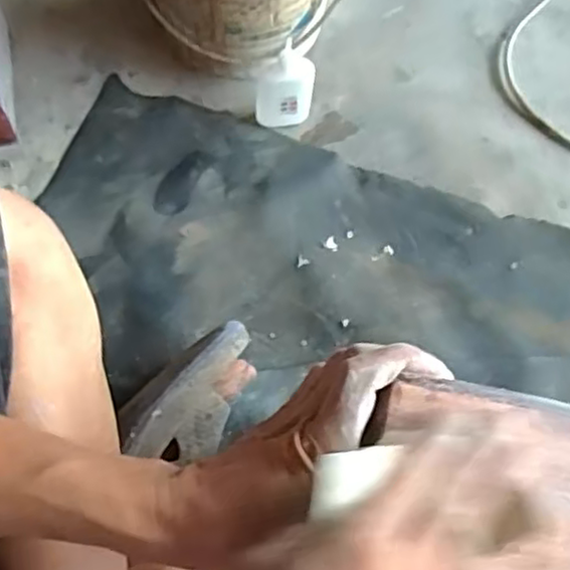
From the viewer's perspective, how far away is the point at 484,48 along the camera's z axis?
0.75m

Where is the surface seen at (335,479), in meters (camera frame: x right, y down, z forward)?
(0.020, 0.080, 0.276)

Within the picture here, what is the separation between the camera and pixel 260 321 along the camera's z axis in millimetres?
622

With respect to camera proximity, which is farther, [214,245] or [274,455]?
[214,245]

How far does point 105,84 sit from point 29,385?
0.40 metres

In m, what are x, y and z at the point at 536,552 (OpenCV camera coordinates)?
(0.117, 0.126, 0.316)

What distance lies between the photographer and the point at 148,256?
2.072 feet

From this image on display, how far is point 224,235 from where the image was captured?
0.64 metres

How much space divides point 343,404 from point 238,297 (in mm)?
317

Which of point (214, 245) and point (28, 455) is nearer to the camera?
point (28, 455)

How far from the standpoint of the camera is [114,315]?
61.5cm

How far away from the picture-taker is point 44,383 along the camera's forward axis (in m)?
0.41

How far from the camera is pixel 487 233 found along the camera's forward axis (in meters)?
0.67

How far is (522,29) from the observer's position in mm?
759

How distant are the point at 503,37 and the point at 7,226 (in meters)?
0.56

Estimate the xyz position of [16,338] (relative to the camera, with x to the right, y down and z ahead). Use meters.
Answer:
(-0.157, 0.033, 0.401)

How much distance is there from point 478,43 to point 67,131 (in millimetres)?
419

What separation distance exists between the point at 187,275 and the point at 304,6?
261 millimetres

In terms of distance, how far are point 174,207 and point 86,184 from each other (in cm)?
8.8

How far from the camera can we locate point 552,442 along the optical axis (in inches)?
12.95
